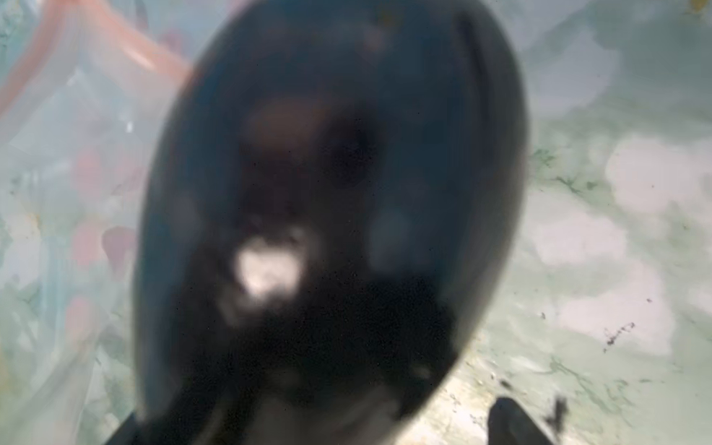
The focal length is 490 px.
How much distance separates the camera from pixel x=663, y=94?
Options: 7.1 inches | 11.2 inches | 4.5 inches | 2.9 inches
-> 7.1 inches
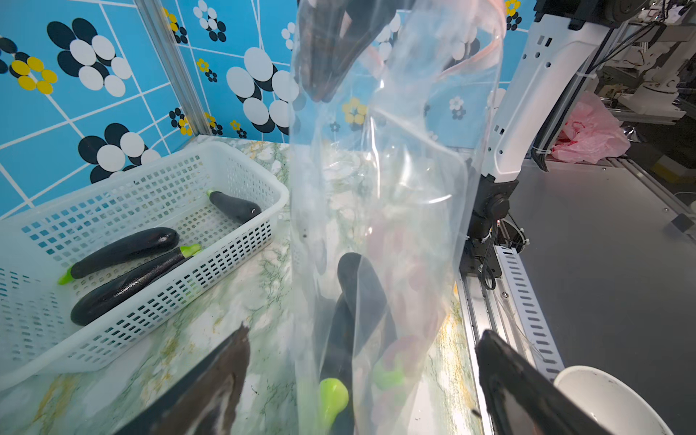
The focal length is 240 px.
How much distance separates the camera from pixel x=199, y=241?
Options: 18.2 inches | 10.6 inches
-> 18.2 inches
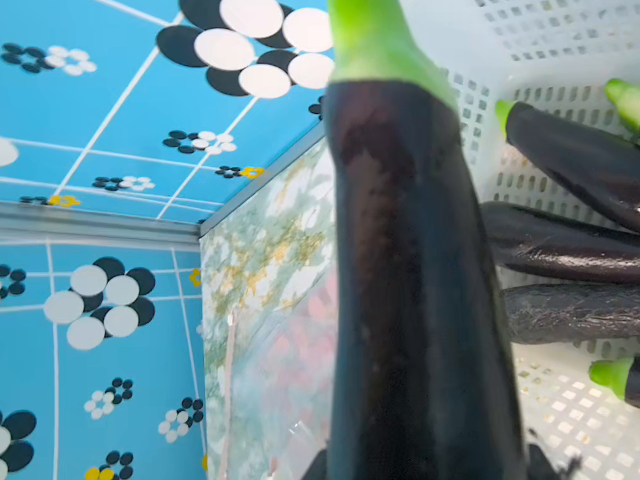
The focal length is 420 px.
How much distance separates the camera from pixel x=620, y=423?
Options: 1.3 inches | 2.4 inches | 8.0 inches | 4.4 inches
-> 8.0 inches
